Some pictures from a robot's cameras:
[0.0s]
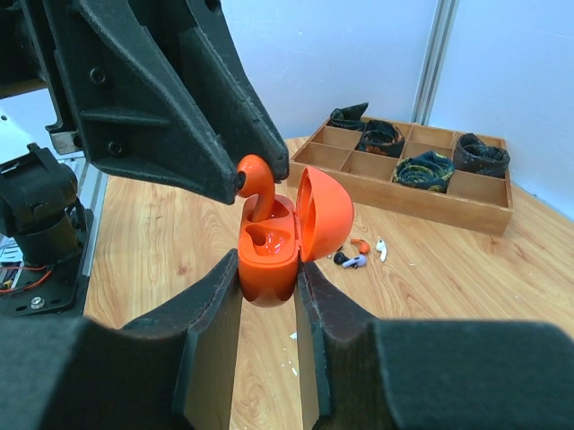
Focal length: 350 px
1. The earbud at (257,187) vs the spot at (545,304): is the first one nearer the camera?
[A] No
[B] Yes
B
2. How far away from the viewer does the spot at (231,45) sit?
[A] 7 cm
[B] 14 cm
B
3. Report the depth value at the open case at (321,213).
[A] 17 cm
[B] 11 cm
B
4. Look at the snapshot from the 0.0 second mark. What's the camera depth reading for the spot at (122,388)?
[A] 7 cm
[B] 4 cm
B
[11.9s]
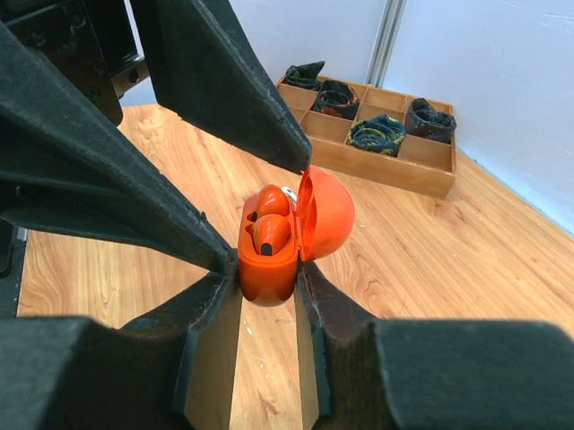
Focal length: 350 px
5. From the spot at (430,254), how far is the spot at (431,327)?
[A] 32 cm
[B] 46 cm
B
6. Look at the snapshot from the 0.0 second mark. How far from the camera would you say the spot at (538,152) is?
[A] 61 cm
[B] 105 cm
A
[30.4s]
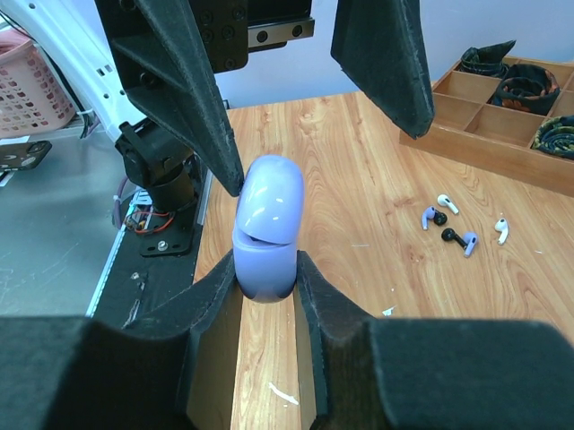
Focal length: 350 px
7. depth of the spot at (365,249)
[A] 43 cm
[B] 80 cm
A
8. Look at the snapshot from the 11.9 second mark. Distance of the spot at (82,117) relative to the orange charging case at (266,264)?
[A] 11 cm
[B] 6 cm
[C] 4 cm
B
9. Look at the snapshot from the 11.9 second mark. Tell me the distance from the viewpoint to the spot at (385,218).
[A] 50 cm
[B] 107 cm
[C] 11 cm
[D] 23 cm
A
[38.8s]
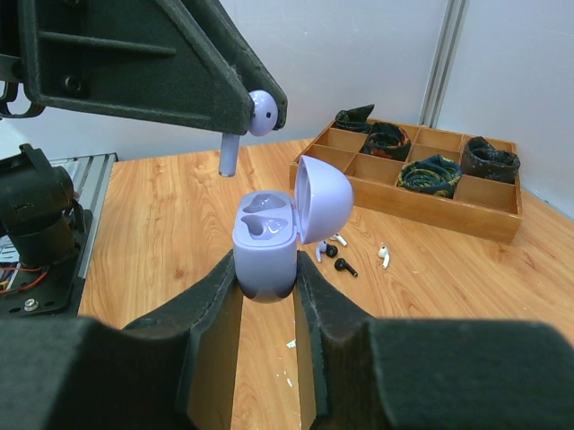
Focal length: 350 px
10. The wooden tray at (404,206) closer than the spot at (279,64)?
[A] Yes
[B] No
A
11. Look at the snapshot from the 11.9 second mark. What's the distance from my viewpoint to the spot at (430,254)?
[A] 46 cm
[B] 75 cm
A
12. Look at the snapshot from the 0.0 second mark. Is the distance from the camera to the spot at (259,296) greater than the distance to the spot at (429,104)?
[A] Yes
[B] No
B
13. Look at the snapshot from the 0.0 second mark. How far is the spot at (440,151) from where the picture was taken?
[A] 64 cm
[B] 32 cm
A
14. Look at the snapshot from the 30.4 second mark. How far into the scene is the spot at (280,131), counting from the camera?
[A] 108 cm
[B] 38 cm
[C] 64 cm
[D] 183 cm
C
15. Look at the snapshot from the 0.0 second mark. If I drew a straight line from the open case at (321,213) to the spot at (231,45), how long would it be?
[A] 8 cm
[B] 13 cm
A
